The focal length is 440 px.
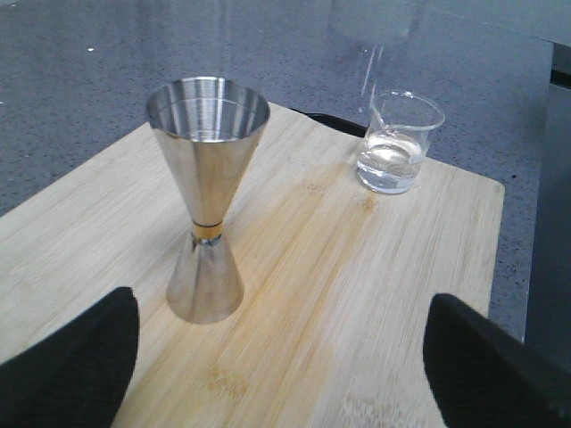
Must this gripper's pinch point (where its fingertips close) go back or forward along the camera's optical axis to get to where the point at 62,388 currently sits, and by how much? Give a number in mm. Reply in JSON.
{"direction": "back", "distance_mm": 40}

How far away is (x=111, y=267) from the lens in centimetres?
24.8

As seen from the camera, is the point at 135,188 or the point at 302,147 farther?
the point at 302,147

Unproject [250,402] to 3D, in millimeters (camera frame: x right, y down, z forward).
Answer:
(-16, 93, 200)

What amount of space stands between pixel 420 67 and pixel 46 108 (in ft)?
1.373

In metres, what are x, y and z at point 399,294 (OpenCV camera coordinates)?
(0.066, 0.057, 0.256)

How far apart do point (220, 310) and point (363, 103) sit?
0.998 feet

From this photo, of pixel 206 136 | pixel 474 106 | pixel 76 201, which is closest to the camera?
pixel 206 136

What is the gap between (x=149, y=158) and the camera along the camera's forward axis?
1.066 ft

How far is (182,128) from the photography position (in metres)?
0.182

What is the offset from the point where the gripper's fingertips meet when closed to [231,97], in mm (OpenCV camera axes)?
(-22, -74, 69)

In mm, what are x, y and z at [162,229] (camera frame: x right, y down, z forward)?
(-77, 21, 274)

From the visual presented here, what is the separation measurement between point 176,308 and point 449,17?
0.676m

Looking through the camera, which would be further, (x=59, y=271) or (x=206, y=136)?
(x=59, y=271)

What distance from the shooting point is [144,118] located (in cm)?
39.5

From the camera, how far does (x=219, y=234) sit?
21.5 cm

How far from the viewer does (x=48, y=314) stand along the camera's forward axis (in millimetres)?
221

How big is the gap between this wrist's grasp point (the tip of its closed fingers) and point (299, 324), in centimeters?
12.5

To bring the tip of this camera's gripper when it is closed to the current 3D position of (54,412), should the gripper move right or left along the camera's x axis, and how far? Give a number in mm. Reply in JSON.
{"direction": "left", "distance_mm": 38}

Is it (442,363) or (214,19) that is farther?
(214,19)

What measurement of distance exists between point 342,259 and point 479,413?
184 mm

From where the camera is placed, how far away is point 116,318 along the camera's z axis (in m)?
0.097

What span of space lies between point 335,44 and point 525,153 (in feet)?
0.905

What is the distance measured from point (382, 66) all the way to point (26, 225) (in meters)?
0.427

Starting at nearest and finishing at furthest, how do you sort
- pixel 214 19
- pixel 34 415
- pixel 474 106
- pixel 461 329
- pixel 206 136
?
pixel 34 415, pixel 461 329, pixel 206 136, pixel 474 106, pixel 214 19

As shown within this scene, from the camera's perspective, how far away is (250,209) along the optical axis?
0.299 meters

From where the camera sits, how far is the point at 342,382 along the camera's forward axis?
8.39 inches
